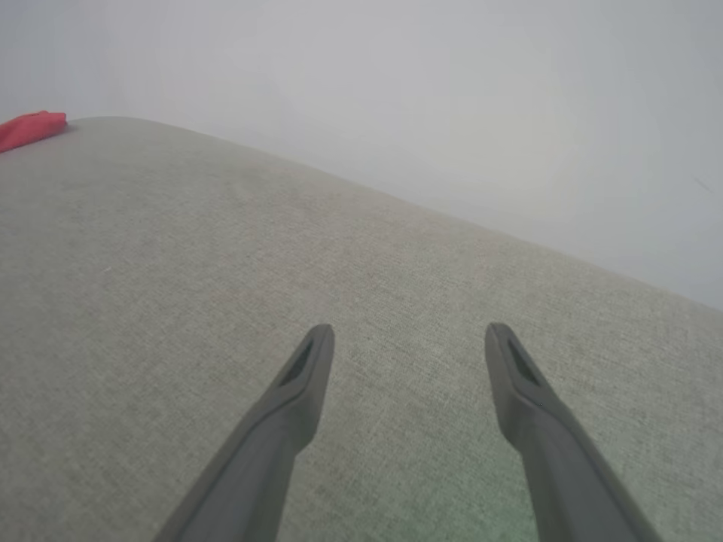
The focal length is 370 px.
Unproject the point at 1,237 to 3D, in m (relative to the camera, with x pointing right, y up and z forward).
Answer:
(-0.258, 0.024, 0.281)

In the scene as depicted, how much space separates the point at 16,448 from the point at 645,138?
0.442 metres

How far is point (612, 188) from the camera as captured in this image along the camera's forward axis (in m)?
0.318

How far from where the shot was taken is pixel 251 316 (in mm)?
213

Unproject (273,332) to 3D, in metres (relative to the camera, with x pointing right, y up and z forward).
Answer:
(-0.047, -0.033, 0.204)

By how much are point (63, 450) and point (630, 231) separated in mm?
430

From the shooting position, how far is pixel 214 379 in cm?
18.1

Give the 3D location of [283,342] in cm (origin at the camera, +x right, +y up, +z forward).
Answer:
(-4.0, -3.7, 19.8)

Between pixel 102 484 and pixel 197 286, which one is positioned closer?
pixel 102 484

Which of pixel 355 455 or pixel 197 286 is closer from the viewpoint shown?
pixel 355 455

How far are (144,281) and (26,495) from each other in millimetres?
120

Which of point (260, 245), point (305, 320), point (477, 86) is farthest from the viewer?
point (477, 86)

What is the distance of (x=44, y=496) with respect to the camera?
0.148 m

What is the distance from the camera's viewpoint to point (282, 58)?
45.7cm

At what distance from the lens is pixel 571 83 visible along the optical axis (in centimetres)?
29.5

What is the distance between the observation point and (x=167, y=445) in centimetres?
15.8

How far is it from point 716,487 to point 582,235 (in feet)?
0.886

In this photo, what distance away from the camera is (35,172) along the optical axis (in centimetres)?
36.5

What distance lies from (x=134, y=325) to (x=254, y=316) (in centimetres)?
6.3

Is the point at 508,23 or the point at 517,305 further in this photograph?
the point at 508,23

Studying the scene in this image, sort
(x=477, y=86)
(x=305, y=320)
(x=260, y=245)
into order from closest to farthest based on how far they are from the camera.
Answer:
1. (x=305, y=320)
2. (x=260, y=245)
3. (x=477, y=86)

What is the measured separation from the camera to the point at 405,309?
0.212 metres

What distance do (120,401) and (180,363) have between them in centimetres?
2.8
